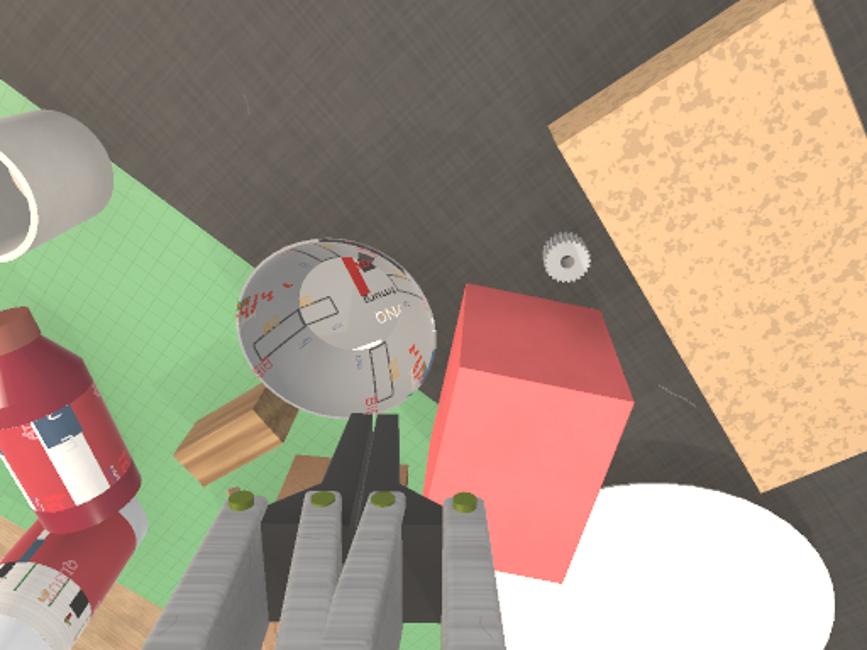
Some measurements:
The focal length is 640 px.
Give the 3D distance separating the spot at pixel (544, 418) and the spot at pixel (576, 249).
~8.3 centimeters
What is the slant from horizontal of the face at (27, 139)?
~90 deg
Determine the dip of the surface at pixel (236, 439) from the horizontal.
~0 deg
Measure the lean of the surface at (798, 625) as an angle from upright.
~67 deg
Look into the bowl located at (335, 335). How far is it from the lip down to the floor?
~3.2 centimeters
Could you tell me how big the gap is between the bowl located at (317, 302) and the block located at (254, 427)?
~2.2 centimeters
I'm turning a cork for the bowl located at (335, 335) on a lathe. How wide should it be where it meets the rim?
~8.7 centimeters
